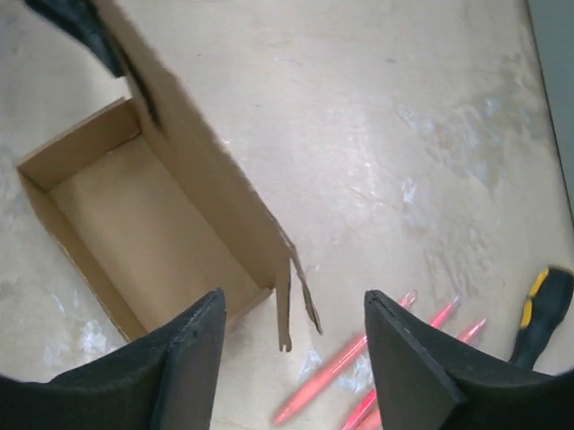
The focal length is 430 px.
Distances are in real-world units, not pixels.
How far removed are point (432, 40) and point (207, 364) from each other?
0.420 m

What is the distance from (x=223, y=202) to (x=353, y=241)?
0.432 ft

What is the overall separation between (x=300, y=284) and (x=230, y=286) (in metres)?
0.055

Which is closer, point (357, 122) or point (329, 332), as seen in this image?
point (329, 332)

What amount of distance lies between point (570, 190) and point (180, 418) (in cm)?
40.1

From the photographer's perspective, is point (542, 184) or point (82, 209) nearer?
point (82, 209)

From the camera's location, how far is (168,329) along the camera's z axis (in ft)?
0.353

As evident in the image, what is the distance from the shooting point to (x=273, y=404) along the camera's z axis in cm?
31.3

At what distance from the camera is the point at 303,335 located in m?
0.331

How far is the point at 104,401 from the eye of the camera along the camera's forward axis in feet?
0.193

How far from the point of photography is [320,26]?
429 millimetres

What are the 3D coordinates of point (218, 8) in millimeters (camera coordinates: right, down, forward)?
(-69, -207, 428)

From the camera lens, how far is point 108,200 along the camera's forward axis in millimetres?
348

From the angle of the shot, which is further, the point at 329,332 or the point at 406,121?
the point at 406,121

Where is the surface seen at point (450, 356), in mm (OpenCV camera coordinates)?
(33, 29, 85)

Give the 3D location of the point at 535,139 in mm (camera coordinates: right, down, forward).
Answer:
(240, -73, 402)

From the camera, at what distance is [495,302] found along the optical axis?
347 mm

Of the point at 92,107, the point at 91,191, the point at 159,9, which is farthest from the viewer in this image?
the point at 159,9

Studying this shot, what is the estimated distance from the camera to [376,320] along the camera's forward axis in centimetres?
13.1

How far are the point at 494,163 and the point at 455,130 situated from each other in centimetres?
4.8

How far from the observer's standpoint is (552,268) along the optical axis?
33.7cm

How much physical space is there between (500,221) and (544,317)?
8.9 cm

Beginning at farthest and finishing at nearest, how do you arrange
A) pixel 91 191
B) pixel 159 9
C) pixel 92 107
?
pixel 159 9 > pixel 92 107 > pixel 91 191
